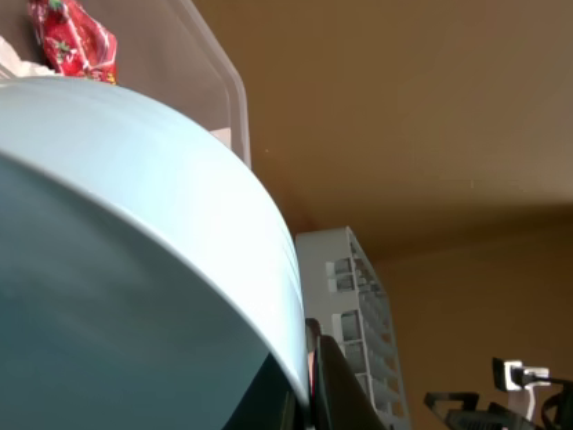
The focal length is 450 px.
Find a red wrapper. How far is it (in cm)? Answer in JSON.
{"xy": [78, 40], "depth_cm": 31.3}
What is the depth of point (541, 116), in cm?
82.6
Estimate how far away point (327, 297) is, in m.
0.77
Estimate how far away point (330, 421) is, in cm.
6.0
